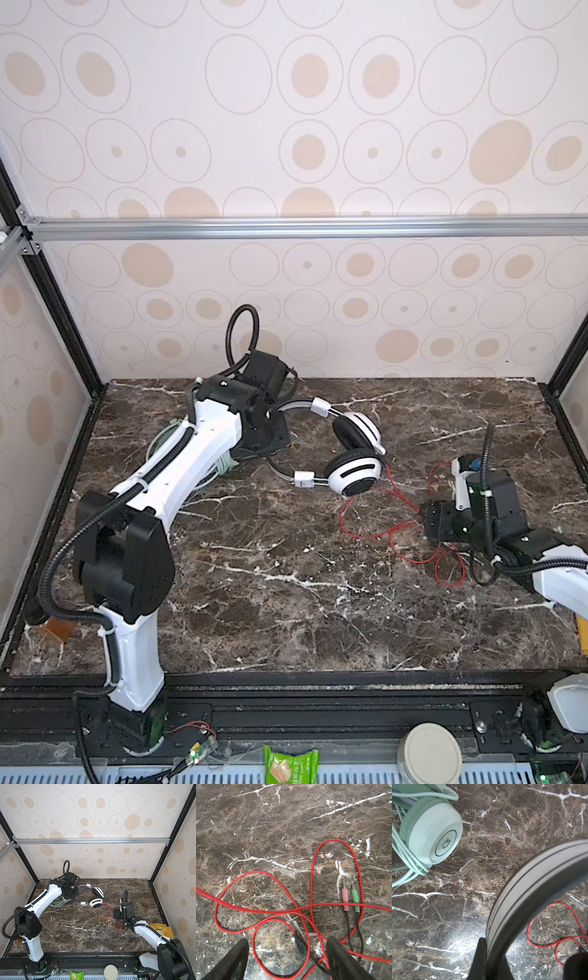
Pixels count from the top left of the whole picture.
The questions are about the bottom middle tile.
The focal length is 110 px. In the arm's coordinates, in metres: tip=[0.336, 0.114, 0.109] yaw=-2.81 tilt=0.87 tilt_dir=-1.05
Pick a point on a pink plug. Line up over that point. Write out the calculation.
Pink plug: pixel (344, 896)
Spot straight below the gripper: (299, 935)
Error right in the picture ≈ 0.080 m
Error up in the picture ≈ 0.056 m
Picture right, in the arm's axes = (cos(yaw), sin(yaw)) = (cos(-2.81), sin(-2.81)) = (-0.946, -0.326)
Picture up, in the arm's axes = (-sin(yaw), cos(yaw)) = (0.326, -0.946)
Move = error right * picture right + error up * picture up = 0.080 * (-0.946, -0.326) + 0.056 * (0.326, -0.946) = (-0.057, -0.079) m
Goal = tip + move = (0.336, 0.114) + (-0.057, -0.079) = (0.279, 0.035) m
Length of the move = sqrt((-0.057)^2 + (-0.079)^2) = 0.097 m
Lined up already (within 0.02 m)? 0.097 >= 0.02, so no
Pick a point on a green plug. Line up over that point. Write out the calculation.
Green plug: pixel (355, 896)
Spot straight below the gripper: (299, 935)
Error right in the picture ≈ 0.095 m
Error up in the picture ≈ 0.055 m
Picture right, in the arm's axes = (cos(yaw), sin(yaw)) = (cos(-2.81), sin(-2.81)) = (-0.946, -0.326)
Picture up, in the arm's axes = (-sin(yaw), cos(yaw)) = (0.326, -0.946)
Move = error right * picture right + error up * picture up = 0.095 * (-0.946, -0.326) + 0.055 * (0.326, -0.946) = (-0.072, -0.083) m
Goal = tip + move = (0.336, 0.114) + (-0.072, -0.083) = (0.264, 0.031) m
Length of the move = sqrt((-0.072)^2 + (-0.083)^2) = 0.110 m
Lined up already (within 0.02 m)? 0.110 >= 0.02, so no
